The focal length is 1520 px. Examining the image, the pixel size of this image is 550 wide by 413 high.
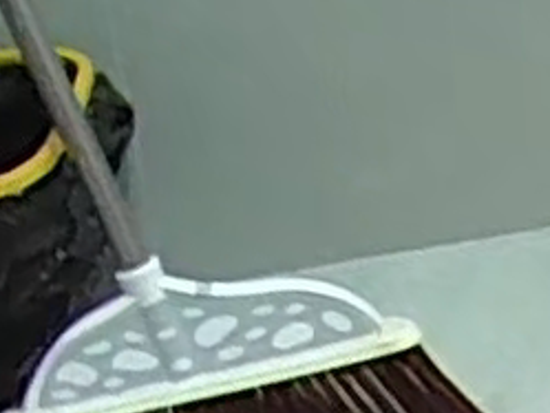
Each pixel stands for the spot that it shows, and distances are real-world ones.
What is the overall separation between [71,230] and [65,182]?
0.04 meters

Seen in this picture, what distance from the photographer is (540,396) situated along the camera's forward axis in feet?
3.99

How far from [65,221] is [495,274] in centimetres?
40.5

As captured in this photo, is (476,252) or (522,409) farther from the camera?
(476,252)

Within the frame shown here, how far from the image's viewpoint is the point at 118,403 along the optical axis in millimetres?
1104

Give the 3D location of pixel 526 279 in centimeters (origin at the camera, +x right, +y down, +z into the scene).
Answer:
(22.2, 6.4, 133.4)

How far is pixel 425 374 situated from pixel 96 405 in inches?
9.44

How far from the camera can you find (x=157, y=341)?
3.613 feet

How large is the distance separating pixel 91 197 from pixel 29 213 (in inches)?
1.82

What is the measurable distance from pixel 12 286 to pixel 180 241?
1.213 feet

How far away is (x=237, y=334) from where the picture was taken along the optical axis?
1.11 m

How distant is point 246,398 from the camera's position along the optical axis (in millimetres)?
1113

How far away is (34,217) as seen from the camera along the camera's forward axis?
1.12 metres

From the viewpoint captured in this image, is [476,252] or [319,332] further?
[476,252]

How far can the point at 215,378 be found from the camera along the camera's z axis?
1108 millimetres

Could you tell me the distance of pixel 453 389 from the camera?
1.13 metres

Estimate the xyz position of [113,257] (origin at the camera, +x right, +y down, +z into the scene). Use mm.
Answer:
(-114, 36, 1101)

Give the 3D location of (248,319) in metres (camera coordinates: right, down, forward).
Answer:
(-0.019, 0.081, 1.104)

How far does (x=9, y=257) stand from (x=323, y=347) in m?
0.23

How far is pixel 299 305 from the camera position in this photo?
3.618ft
